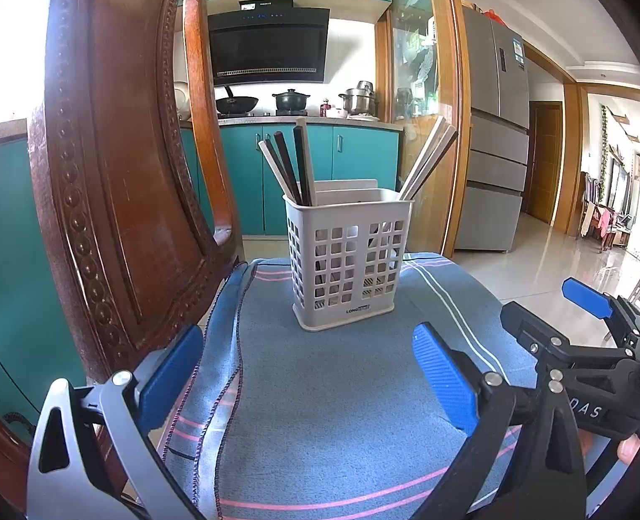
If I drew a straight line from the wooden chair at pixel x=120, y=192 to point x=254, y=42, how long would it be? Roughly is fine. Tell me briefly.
Point x=254, y=42 lies at a distance from the wooden chair at pixel x=120, y=192 of about 185 centimeters.

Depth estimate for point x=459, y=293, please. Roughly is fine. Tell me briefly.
The z-distance from the camera to point x=459, y=293 is 34 centimeters.

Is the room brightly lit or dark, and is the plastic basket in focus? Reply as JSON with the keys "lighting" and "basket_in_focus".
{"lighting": "bright", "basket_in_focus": true}

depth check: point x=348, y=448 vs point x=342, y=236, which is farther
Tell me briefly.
Of point x=348, y=448 and point x=342, y=236, the one sitting further away is point x=342, y=236.

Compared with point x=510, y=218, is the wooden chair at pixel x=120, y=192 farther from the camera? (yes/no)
No

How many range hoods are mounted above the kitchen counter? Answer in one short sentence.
There is one range hood above the counter.

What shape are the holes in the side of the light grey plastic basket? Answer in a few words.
Small squares or rectangles

